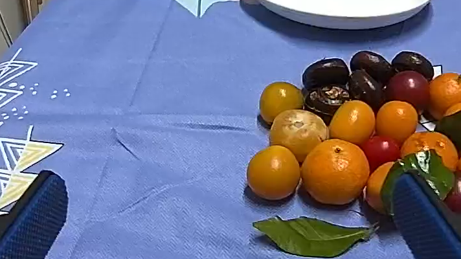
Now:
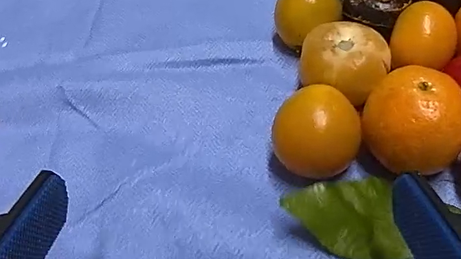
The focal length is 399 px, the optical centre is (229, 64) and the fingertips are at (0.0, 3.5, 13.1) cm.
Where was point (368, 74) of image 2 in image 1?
[310, 143]
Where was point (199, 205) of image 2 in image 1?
[198, 207]
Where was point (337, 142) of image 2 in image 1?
[283, 178]
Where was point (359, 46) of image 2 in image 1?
[306, 125]
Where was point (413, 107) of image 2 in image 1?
[328, 161]
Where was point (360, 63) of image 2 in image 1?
[305, 136]
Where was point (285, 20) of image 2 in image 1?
[265, 106]
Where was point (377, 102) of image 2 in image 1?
[309, 158]
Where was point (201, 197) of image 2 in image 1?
[199, 203]
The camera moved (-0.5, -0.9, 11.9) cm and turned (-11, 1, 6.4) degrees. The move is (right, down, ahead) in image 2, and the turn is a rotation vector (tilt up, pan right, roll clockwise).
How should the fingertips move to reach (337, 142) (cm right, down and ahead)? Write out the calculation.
Same point in image 1: (283, 178)
Lens distortion: small
Without the rotation = (283, 178) rotated by (11, -1, -6.4) degrees = (282, 92)
Disparity in x = 282 - 337 = -55 px
Pixels from centre = 282 - 229 = 53 px
Depth = (focal length * move right - pixels from centre * move ahead) / disparity = (399 * (-0.5) - 53 * 11.9) / (-55) = (-199.5 - 630.7) / (-55) = -830.2 / (-55) = 15.1 cm
Right of the camera ≈ 4.3 cm
Down from the camera ≈ 3.1 cm
Offset = (right, down, depth) - fingertips = (4.3, 3.1, 15.1) - (0.0, 3.5, 13.1) = (4.3, -0.4, 2.0) cm
Between the fingers? no
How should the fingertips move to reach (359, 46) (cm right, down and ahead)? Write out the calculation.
Same point in image 1: (306, 125)
Lens distortion: small
Without the rotation = (306, 125) rotated by (11, -1, -6.4) degrees = (300, 40)
Disparity in x = 300 - 359 = -59 px
Pixels from centre = 300 - 229 = 71 px
Depth = (focal length * move right - pixels from centre * move ahead) / disparity = (399 * (-0.5) - 71 * 11.9) / (-59) = (-199.5 - 844.9) / (-59) = -1044.4 / (-59) = 17.7 cm
Right of the camera ≈ 6.0 cm
Down from the camera ≈ -0.8 cm
Offset = (right, down, depth) - fingertips = (6.0, -0.8, 17.7) - (0.0, 3.5, 13.1) = (6.0, -4.3, 4.6) cm
Between the fingers? no
